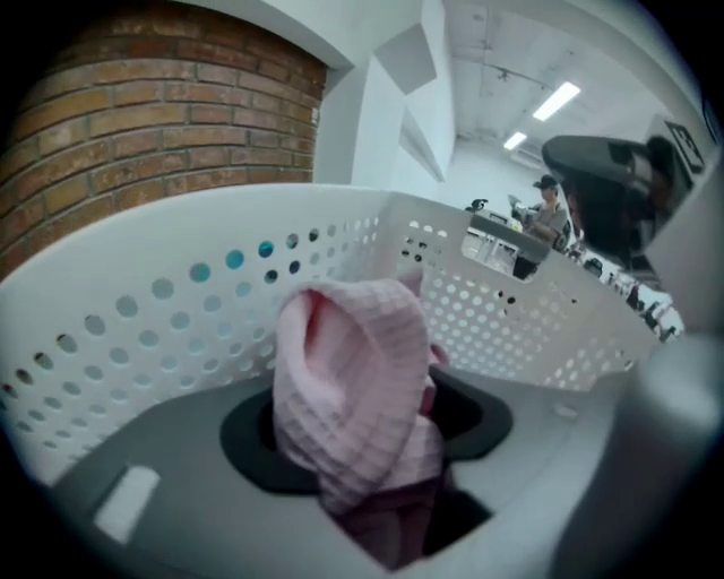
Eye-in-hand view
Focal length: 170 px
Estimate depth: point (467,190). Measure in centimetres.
~418.4 cm

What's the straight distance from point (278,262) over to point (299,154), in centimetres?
~67.3 cm

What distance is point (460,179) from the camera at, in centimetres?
~414.2 cm

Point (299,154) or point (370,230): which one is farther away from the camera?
Point (299,154)

